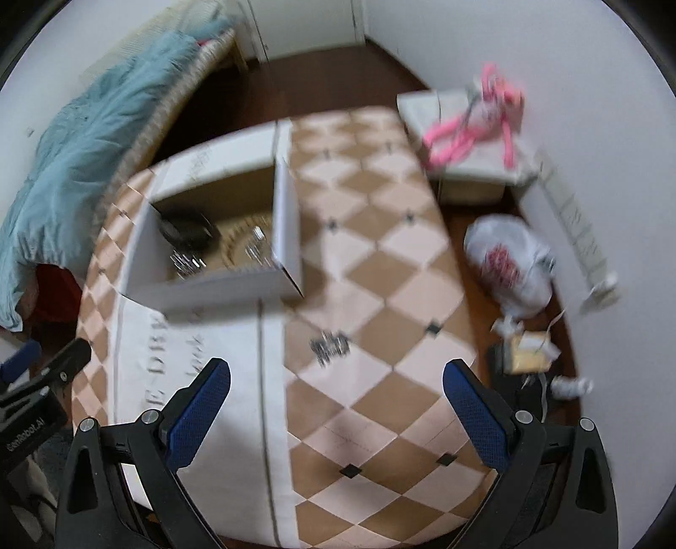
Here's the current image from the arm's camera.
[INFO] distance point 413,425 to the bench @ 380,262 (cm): 15.4
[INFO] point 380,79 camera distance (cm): 117.6
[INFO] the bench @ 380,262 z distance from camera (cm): 25.0
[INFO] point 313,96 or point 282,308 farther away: point 313,96
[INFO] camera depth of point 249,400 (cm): 21.6
